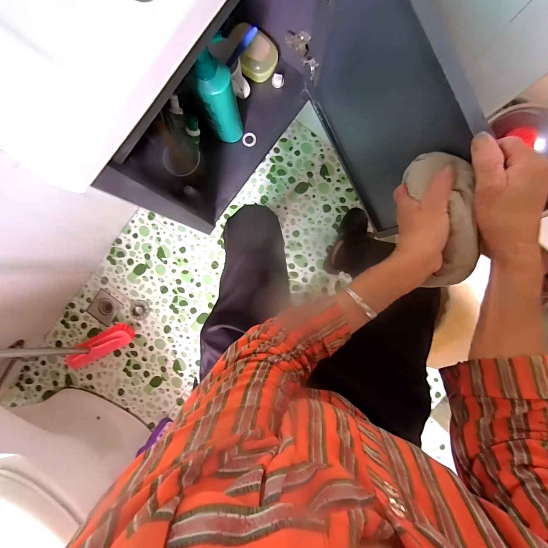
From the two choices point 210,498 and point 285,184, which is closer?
point 210,498

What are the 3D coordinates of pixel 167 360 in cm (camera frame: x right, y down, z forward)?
(-39.6, 32.4, 98.1)

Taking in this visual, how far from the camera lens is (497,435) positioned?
0.872ft

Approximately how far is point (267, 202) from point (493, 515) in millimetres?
900

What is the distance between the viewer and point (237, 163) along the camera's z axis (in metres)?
0.67

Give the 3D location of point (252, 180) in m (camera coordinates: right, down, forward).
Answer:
(-0.078, -0.343, 0.970)

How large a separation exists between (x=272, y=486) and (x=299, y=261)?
0.83m

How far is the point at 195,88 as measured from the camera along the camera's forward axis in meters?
0.50

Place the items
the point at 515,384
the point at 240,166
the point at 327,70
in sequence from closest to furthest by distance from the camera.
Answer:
the point at 515,384, the point at 327,70, the point at 240,166

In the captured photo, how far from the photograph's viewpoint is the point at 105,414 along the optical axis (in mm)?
954

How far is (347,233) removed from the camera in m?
0.85

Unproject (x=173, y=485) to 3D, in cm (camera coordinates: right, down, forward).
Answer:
(-5.6, 11.7, 14.6)

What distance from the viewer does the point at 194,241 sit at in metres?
0.98

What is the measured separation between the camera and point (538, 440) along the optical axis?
0.802 feet

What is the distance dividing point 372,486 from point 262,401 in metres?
0.10

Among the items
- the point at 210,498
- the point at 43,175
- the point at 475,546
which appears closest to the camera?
the point at 210,498

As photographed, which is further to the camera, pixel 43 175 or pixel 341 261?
pixel 341 261

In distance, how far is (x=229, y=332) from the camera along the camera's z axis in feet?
1.44

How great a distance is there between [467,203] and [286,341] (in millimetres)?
263

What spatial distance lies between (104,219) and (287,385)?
40.29 inches

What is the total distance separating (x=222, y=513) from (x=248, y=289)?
340 mm

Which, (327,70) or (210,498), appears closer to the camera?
(210,498)

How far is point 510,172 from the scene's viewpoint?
10.52 inches
